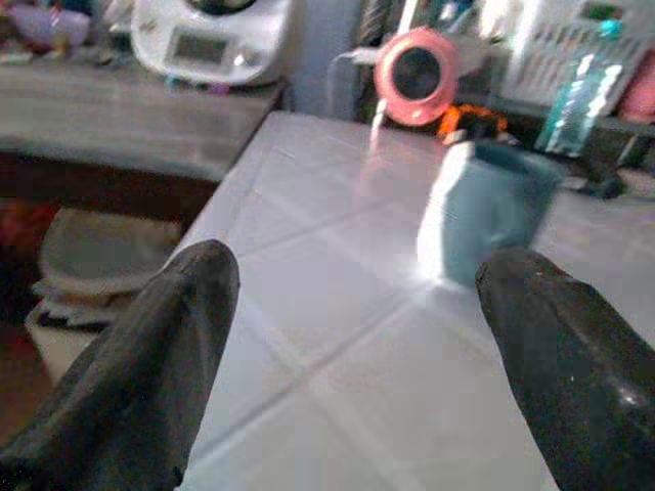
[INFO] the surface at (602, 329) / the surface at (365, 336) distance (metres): 0.166
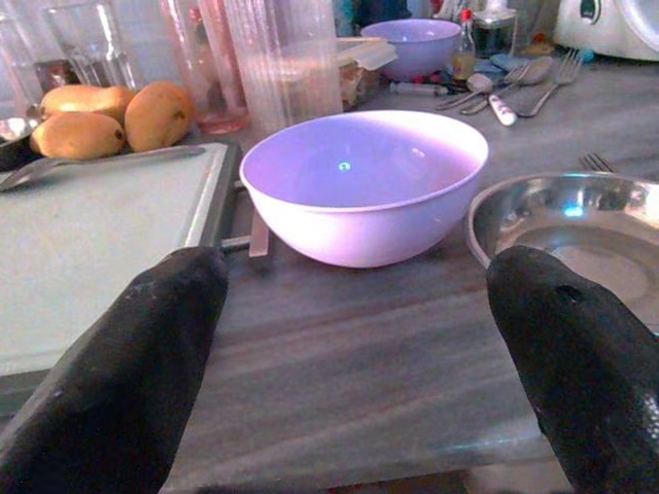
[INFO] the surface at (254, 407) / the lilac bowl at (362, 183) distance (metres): 0.166
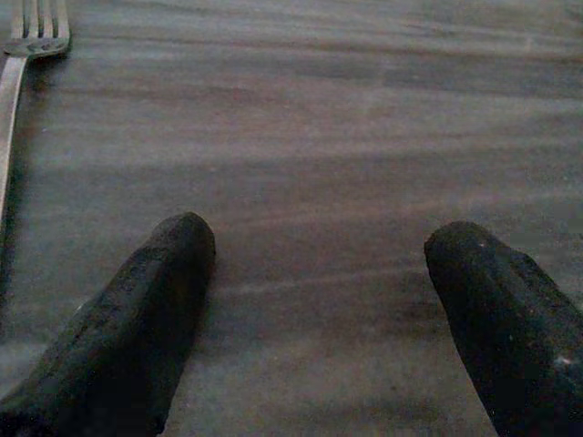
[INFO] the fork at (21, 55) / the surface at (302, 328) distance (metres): 0.145
